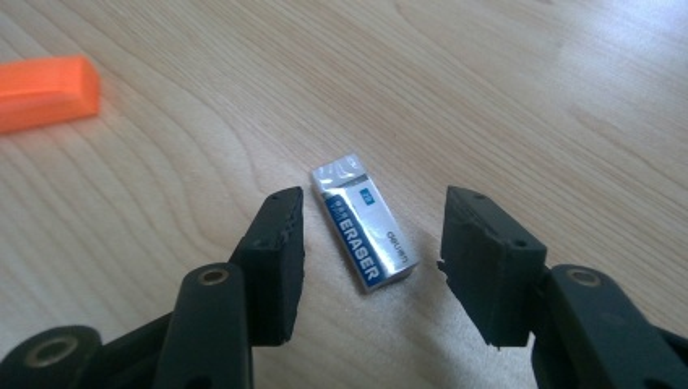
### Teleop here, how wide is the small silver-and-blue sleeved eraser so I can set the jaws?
1.8 centimeters

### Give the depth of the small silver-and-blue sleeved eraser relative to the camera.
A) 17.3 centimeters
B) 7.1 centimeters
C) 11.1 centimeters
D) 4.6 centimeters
C)

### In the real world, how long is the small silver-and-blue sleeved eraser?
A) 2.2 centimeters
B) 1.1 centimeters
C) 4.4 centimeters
C)

